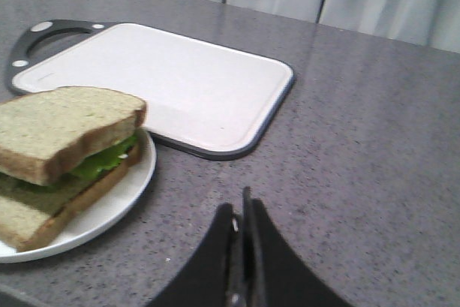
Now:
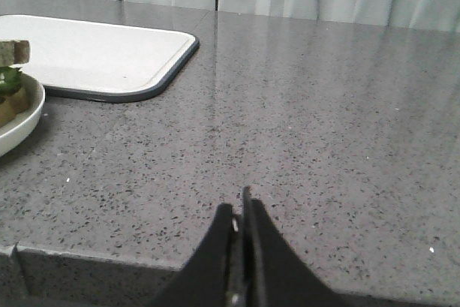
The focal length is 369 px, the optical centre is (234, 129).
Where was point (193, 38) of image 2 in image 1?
[290, 72]
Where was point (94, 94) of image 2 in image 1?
[193, 150]
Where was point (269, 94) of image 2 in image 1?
[359, 165]
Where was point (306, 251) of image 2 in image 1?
out of view
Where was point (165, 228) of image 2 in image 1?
out of view
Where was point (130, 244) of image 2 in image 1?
out of view
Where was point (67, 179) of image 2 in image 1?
[167, 259]
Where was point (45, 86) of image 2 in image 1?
[152, 134]
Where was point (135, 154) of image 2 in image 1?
hidden
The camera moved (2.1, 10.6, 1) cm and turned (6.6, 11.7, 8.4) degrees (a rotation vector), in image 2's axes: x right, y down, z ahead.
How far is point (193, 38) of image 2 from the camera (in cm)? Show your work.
Match in image 1: (290, 72)
Lens distortion: small
With the camera's turn undone = (290, 72) rotated by (-6.6, -11.7, -8.4) degrees = (209, 113)
Parallax in y = 113 - 38 = 75 px
Pixels from centre = 113 - 129 = -16 px
Depth = (focal length * move down - pixels from centre * move ahead) / parallax = (369 * 10.6 - (-16) * 1) / 75 = (3911.4 - (-16)) / 75 = 3927.4 / 75 = 52.4 cm
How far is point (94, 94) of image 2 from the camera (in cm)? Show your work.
Match in image 1: (193, 150)
Lens distortion: small
With the camera's turn undone = (193, 150) rotated by (-6.6, -11.7, -8.4) degrees = (120, 207)
Parallax in y = 207 - 94 = 113 px
Pixels from centre = 207 - 129 = 78 px
Depth = (focal length * move down - pixels from centre * move ahead) / parallax = (369 * 10.6 - 78 * 1) / 113 = (3911.4 - 78) / 113 = 3833.4 / 113 = 33.9 cm
